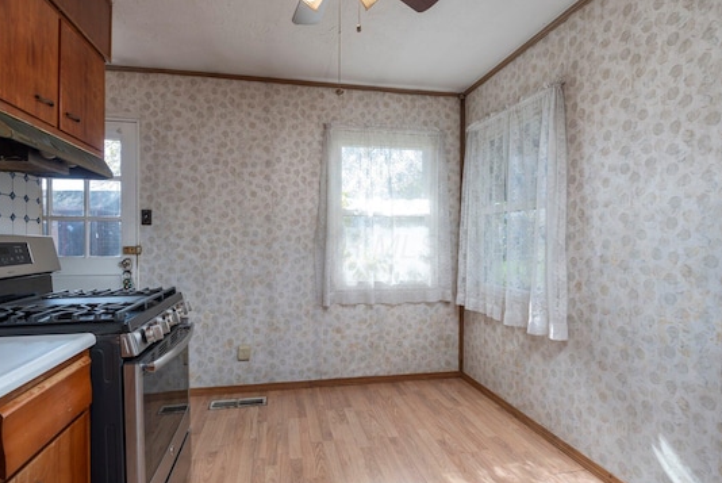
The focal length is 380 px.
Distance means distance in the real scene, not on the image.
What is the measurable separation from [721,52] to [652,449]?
164cm

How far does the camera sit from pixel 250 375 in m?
3.01

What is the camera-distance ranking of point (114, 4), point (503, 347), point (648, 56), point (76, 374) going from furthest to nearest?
1. point (503, 347)
2. point (114, 4)
3. point (648, 56)
4. point (76, 374)

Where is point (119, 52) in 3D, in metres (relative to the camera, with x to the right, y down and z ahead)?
(-1.66, -1.30, 2.61)

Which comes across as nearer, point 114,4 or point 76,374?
point 76,374

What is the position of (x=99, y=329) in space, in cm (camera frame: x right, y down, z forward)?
(-86, 29, 124)

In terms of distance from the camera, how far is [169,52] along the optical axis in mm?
2608

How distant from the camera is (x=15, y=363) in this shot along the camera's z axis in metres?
0.92

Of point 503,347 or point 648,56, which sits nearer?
point 648,56

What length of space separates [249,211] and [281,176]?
38 centimetres

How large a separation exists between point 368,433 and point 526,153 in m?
2.05

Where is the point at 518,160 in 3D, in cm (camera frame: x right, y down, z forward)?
(104, -54, 257)

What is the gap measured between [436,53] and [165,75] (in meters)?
2.00

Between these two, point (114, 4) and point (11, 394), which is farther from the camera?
point (114, 4)

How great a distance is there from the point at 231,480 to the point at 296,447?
1.39ft

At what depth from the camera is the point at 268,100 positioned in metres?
3.03

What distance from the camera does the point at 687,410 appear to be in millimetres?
1568

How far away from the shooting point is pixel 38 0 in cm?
141

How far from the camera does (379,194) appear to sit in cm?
316

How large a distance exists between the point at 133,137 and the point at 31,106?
1.55 m

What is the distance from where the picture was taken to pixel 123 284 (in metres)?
2.74

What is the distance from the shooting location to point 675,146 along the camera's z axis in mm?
1626

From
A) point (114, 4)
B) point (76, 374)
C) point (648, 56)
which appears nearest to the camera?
point (76, 374)
